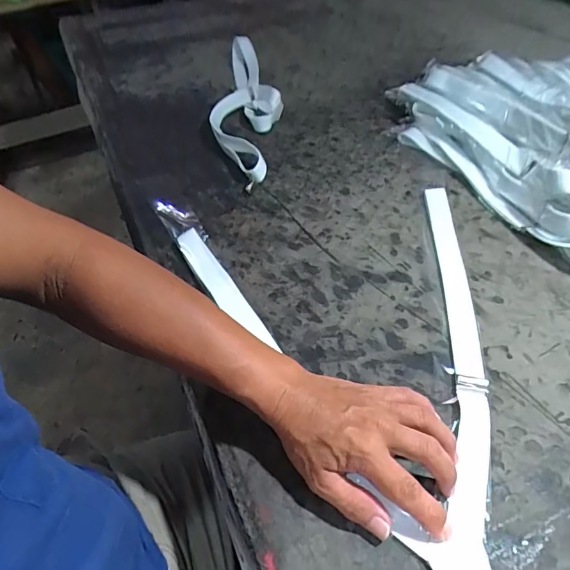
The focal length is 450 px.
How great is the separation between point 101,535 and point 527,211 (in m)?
0.569

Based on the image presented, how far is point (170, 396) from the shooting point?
1.379 meters

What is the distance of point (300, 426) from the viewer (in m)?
0.341

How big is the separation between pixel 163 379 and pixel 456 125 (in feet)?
3.572

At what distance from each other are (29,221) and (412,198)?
1.588 feet

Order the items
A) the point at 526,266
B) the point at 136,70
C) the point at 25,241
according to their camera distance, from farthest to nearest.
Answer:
the point at 136,70, the point at 526,266, the point at 25,241

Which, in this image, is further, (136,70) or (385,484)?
(136,70)

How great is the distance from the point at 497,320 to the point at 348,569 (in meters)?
0.285

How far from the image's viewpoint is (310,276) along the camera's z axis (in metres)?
0.522

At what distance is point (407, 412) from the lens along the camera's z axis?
348mm

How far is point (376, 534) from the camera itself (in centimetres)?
32.1

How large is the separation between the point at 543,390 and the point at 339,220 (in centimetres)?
30.9

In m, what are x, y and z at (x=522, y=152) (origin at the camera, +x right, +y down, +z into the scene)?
(0.331, -0.184, 0.622)

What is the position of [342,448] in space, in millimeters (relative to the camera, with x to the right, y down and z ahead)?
(42, 119, 324)

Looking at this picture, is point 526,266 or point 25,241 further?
point 526,266

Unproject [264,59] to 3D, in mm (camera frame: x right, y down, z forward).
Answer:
(-44, -479, 950)

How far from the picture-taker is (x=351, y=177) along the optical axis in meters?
0.660

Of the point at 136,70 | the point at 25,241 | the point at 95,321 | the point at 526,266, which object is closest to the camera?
the point at 25,241

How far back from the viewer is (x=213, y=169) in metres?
0.692

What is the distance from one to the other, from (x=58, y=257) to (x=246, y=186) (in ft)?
1.155

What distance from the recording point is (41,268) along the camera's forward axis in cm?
32.7

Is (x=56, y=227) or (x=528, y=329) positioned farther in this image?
(x=528, y=329)

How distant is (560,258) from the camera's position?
516mm
